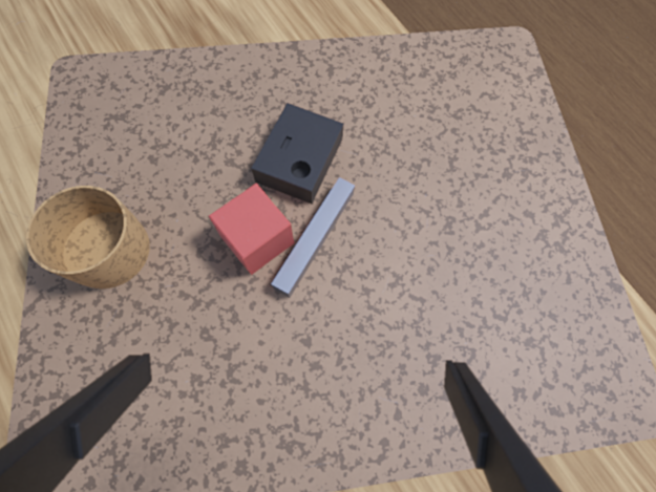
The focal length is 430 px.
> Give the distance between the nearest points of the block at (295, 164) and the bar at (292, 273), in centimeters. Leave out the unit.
1.1
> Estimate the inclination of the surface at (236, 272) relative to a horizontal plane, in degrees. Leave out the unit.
0
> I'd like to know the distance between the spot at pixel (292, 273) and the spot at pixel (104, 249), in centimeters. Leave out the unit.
14.0
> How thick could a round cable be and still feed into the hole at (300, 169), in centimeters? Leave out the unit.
1.5
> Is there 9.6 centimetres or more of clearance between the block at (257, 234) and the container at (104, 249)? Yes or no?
no
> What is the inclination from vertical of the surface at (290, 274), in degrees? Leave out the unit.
90
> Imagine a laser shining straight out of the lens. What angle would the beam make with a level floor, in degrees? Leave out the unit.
70
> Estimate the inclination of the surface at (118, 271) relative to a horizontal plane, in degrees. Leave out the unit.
88
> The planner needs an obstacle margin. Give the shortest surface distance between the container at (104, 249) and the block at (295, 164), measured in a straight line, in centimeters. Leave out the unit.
8.9
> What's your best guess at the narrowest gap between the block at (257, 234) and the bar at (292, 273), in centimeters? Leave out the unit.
0.5
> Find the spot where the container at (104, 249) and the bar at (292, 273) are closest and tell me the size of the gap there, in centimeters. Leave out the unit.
9.6
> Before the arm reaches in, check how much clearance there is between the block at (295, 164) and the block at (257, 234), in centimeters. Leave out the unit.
1.7
